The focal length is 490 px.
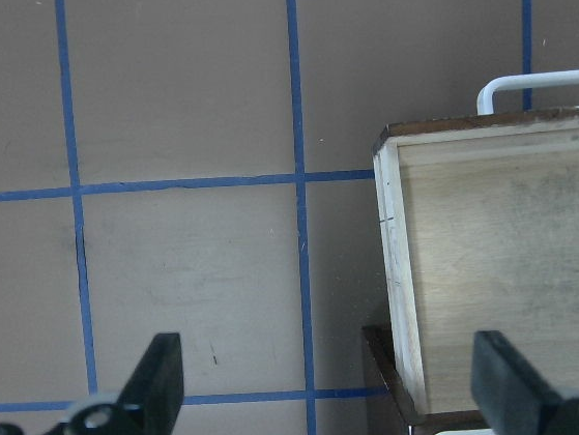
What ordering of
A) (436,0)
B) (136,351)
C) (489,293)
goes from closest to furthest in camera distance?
(489,293) → (436,0) → (136,351)

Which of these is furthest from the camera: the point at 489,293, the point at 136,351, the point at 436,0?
the point at 136,351

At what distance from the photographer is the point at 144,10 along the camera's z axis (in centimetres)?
50.3

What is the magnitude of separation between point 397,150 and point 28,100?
0.392 metres

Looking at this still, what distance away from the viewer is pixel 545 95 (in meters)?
0.503

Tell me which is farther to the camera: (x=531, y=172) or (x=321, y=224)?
(x=321, y=224)

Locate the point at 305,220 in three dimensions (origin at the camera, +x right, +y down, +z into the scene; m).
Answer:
(0.017, 0.003, 0.517)

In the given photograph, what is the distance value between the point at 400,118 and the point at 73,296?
40.0cm

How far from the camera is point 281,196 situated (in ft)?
1.691

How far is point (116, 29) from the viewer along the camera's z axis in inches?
19.87

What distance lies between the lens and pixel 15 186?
519 mm

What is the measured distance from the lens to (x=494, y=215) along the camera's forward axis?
402 millimetres

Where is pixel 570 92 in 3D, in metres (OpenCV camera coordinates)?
(0.293, -0.130, 0.502)

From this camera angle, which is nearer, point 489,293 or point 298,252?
point 489,293

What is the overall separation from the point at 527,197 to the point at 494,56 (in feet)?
0.591

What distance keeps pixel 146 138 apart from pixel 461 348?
1.207ft

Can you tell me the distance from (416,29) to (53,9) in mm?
378

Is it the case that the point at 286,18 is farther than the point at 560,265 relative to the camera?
Yes

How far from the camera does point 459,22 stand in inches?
19.64

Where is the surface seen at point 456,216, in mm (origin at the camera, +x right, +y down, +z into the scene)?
(139, 0, 403)

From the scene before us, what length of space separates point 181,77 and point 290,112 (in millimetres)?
119

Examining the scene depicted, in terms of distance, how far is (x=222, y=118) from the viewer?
51.0 centimetres

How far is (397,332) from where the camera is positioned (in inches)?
15.20
